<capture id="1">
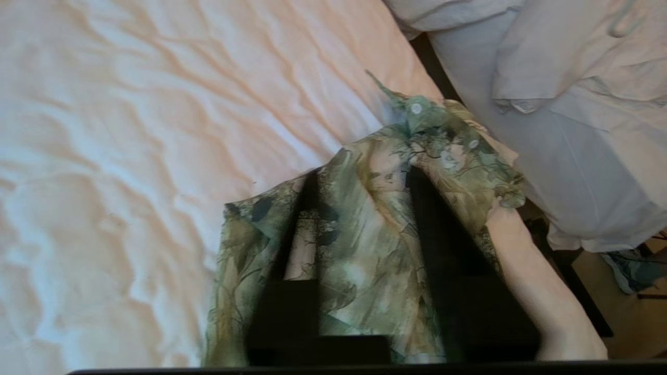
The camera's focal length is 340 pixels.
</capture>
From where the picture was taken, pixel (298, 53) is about forty-six centimetres away.
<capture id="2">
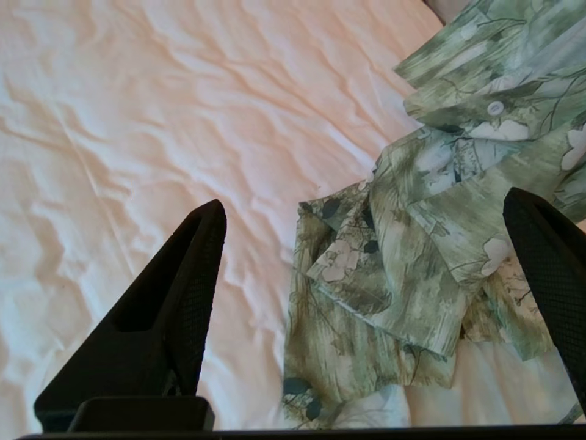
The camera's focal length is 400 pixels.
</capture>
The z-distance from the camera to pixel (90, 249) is thirty-nine centimetres.
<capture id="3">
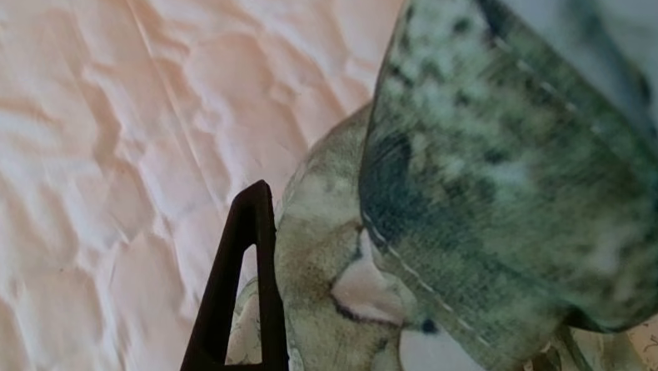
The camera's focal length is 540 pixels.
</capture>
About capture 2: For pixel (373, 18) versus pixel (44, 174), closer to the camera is pixel (44, 174).
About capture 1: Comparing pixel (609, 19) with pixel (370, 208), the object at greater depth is pixel (609, 19).
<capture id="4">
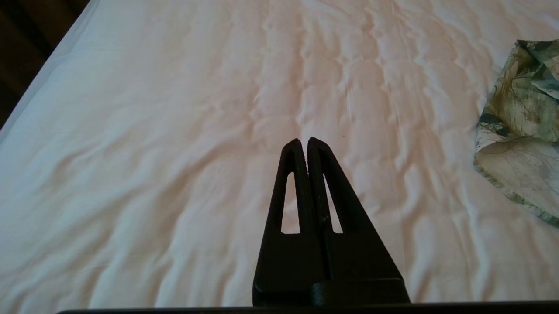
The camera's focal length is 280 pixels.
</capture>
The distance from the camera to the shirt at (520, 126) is thirty-eight centimetres.
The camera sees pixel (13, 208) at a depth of thirty-one centimetres.
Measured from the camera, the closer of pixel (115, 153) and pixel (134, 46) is pixel (115, 153).
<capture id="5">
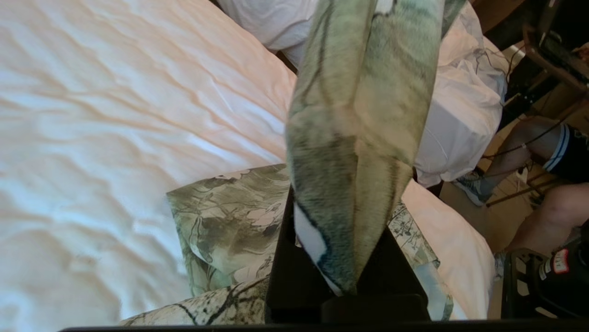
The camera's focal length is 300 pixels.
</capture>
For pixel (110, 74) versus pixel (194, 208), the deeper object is pixel (110, 74).
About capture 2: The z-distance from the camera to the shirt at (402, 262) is thirty-nine centimetres.
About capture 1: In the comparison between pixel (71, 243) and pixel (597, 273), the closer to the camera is pixel (71, 243).
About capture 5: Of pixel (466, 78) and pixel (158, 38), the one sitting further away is pixel (466, 78).
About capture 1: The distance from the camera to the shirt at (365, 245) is thirty-two centimetres.
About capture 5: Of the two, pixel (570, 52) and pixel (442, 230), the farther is pixel (570, 52).
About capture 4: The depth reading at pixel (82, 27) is forty-nine centimetres.
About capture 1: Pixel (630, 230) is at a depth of eighty-two centimetres.
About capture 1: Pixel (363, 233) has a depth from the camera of thirty-three centimetres.
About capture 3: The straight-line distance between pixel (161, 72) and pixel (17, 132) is twelve centimetres.
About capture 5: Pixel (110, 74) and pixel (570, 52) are one hundred thirty-eight centimetres apart.
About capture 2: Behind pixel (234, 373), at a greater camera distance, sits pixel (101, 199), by six centimetres.
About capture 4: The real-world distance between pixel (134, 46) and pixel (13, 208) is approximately twenty-nine centimetres.
